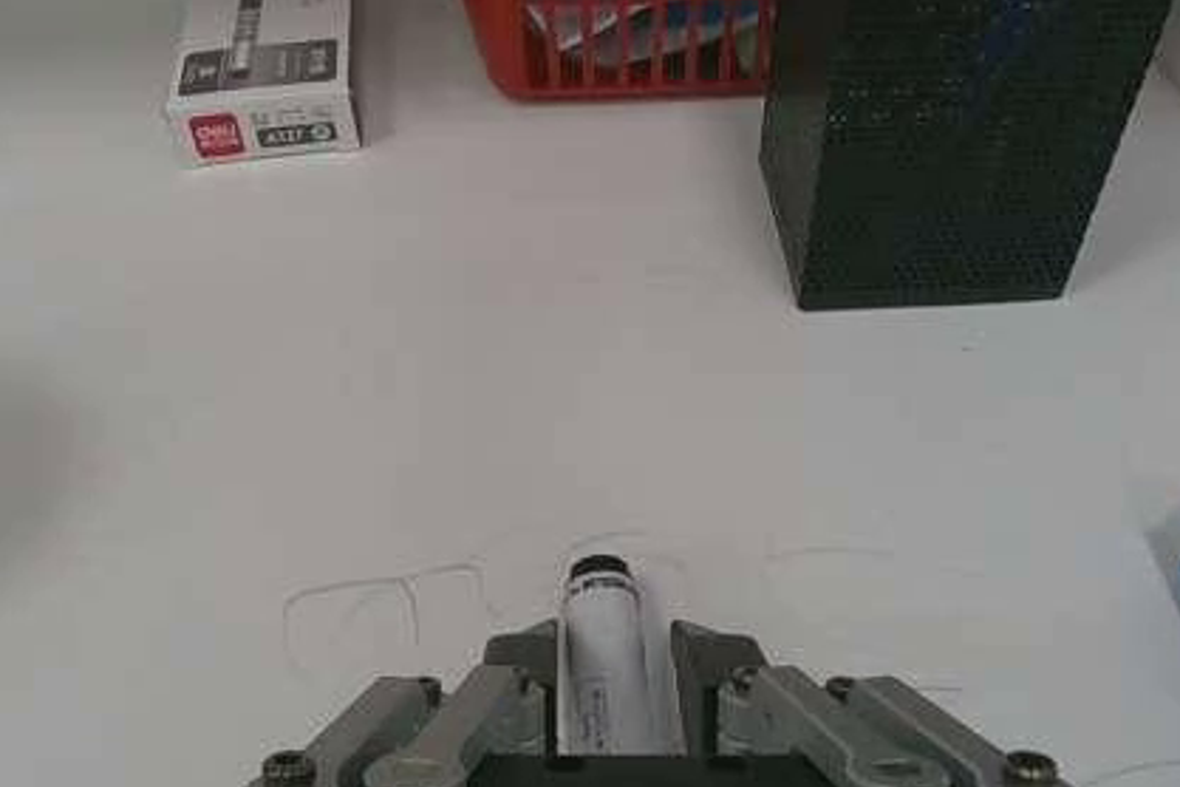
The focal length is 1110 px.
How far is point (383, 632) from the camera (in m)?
0.235
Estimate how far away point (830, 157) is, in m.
0.261
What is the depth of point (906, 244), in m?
0.280
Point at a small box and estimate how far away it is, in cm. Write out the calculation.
Pixel: (258, 86)
Opposite edges: (183, 34), (350, 29)
Size in the image = sqrt((350 - 183)^2 + (34 - 29)^2) = 167 px
Physical size: about 5.6 cm
Depth = focal length * physical size / size in the image = 1110 * 5.6 / 167 = 37.2 cm
